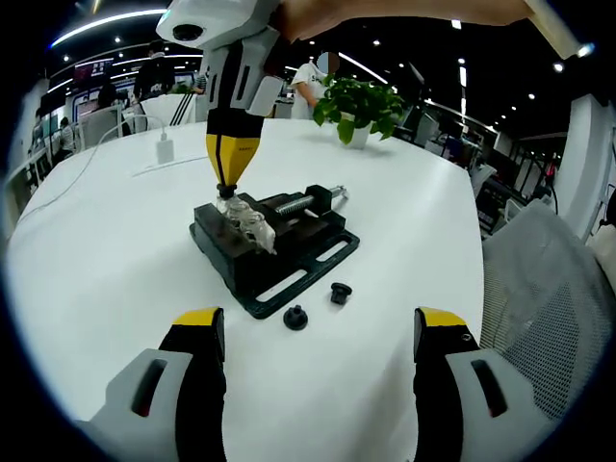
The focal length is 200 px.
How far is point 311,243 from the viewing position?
0.202m

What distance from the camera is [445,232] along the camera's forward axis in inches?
12.58

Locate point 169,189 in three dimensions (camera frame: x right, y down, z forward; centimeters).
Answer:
(-23.7, -5.7, 26.5)

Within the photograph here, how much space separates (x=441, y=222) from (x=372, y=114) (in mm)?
493

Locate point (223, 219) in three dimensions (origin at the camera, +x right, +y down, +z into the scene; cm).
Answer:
(-7.7, -0.4, 15.9)

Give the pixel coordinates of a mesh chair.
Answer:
(548,269)

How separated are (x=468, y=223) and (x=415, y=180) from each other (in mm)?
226

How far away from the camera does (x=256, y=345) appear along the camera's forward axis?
4.79 inches

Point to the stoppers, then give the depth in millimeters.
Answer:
[295,317], 138 millimeters

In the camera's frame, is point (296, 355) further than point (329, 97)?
No

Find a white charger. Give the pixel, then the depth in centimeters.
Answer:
(164, 148), 31.8 centimeters

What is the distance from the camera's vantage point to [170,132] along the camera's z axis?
2.023 feet

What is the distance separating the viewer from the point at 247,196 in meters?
0.199

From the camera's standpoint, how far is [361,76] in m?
4.379

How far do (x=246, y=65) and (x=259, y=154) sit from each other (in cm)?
38.0

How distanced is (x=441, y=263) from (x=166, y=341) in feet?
0.984

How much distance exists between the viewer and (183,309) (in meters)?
0.126

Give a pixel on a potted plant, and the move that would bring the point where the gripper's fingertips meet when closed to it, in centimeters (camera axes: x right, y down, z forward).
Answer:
[361, 101], offset (15.9, -50.0, 50.8)

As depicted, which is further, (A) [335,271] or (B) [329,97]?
(B) [329,97]

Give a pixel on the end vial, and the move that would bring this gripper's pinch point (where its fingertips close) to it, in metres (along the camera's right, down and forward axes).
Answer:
(229, 204), offset (-0.079, -0.076, 0.051)

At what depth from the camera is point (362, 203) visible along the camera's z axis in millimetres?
340

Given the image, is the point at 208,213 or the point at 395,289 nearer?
the point at 208,213
